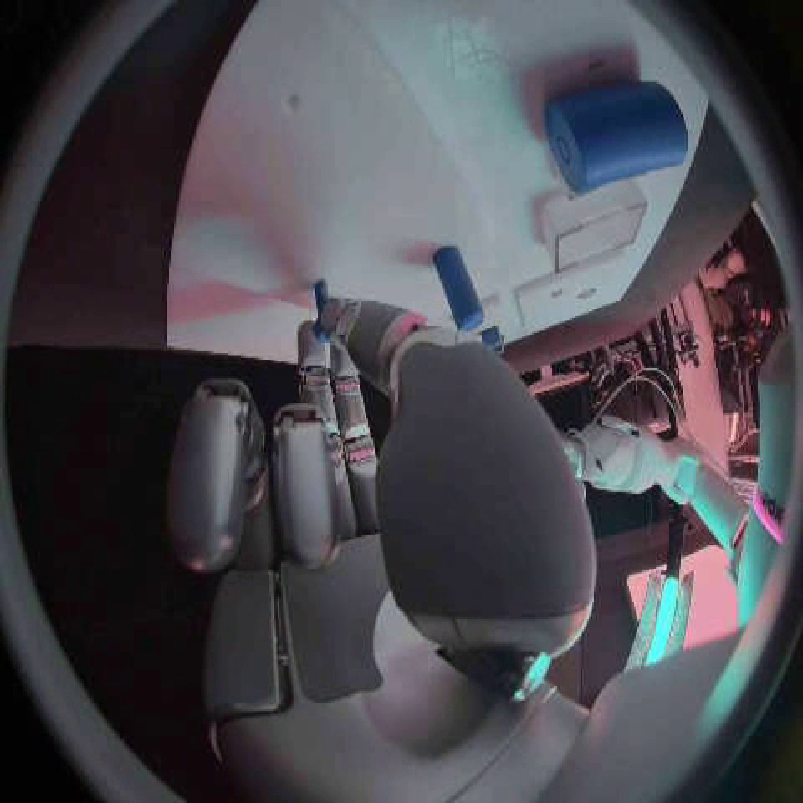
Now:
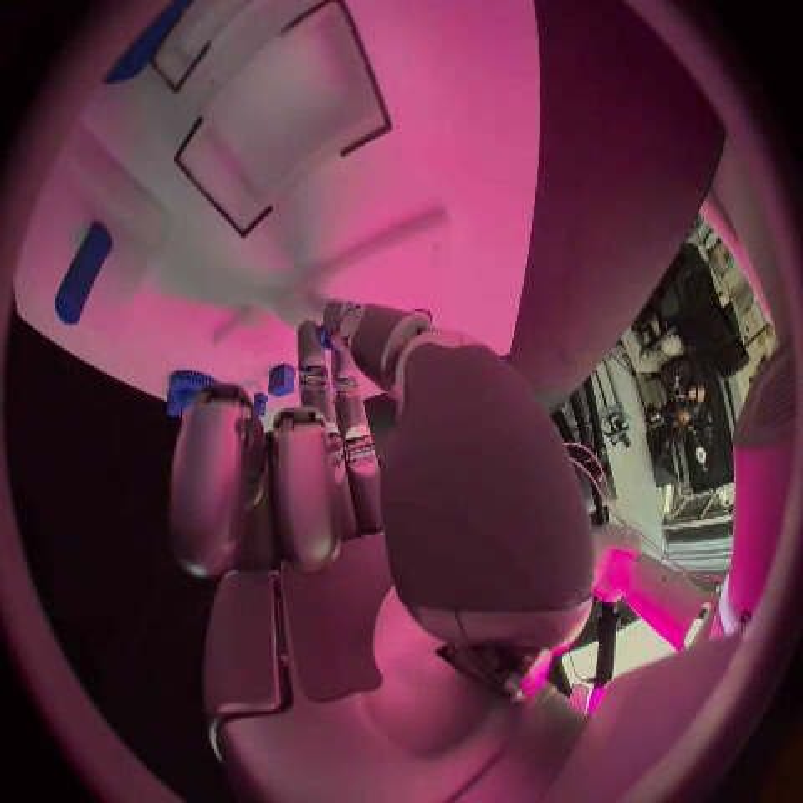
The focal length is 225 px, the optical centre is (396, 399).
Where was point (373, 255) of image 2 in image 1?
[585, 268]
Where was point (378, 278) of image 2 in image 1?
[580, 277]
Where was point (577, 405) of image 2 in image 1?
[655, 328]
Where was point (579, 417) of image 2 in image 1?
[656, 339]
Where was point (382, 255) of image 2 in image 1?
[588, 268]
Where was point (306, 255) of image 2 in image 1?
[552, 267]
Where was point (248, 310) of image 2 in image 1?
[496, 295]
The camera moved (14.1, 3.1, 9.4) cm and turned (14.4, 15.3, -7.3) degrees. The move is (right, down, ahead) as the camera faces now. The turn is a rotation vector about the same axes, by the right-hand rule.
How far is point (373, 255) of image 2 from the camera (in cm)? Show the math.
Match in image 1: (585, 268)
Lens distortion: too large to triangulate
Estimated depth ≈ 10.9 cm
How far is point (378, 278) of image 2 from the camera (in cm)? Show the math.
Match in image 1: (580, 277)
Lens distortion: too large to triangulate
Estimated depth ≈ 12.3 cm
